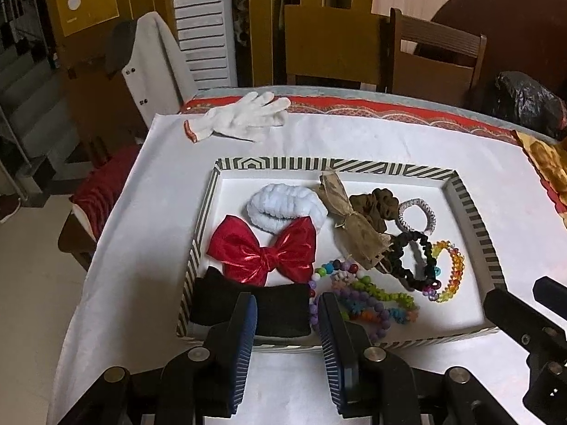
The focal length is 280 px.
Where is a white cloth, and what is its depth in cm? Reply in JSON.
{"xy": [159, 80], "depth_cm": 76.4}
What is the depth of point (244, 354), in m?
0.086
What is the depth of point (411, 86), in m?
0.814
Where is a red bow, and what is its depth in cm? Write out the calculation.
Location: (248, 263)
Edge pixels: (207, 249), (315, 251)
Apparent span = √((315 − 207)² + (251 − 249)²) = 108 px
Actual span ≈ 10.6 cm
Distance = focal length × actual span / apparent span = 280 × 10.6 / 108 = 27.5 cm
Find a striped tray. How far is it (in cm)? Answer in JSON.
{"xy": [235, 180], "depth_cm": 36.5}
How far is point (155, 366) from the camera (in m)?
0.222
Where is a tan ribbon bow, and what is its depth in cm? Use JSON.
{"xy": [366, 244], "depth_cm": 27.7}
